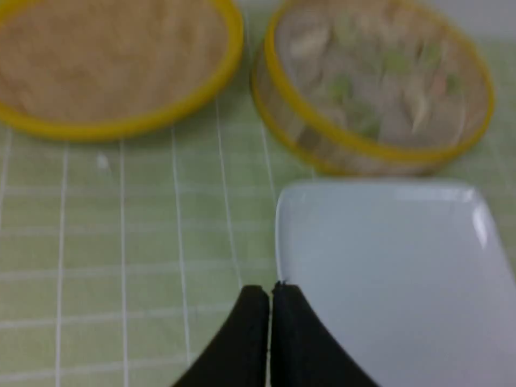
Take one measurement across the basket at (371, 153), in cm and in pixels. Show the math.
Real size ≈ 26.0 cm
Edge pixels: (252, 88), (493, 88)
Size in the image = 493 − 252 = 241 px
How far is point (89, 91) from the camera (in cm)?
43.8
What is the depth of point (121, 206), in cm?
42.4
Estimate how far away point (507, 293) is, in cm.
47.0
